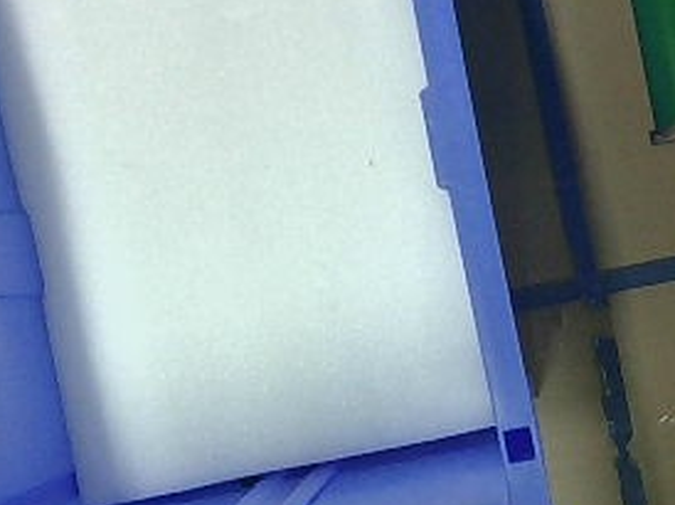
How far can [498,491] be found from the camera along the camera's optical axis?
356mm

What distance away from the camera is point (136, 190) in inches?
17.94

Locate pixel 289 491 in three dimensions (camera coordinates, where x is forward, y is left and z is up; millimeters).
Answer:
(425, 18, -90)

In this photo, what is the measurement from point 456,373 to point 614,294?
7.7cm

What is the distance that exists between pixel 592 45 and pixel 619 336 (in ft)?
0.388

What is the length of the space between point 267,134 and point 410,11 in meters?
0.072

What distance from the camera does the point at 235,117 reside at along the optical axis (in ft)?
1.479

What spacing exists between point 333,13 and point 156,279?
124 mm

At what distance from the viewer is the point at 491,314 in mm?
336

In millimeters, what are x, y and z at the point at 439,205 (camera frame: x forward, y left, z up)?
(439, -39, 18)

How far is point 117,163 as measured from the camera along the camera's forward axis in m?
0.457

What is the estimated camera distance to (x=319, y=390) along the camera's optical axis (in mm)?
444

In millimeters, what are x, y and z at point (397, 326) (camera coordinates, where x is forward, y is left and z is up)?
(440, -23, -29)

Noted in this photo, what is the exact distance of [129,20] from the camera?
0.457 m

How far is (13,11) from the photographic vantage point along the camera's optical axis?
0.463m

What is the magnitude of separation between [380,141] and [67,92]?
0.124 m

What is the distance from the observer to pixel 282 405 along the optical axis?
44.6 centimetres

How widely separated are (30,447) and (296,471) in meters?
0.101
